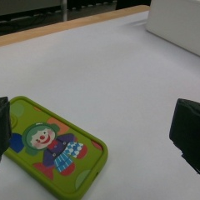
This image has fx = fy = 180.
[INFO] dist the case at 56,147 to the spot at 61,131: 0.023 meters
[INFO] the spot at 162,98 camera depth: 0.295 meters
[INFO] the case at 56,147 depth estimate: 0.196 meters
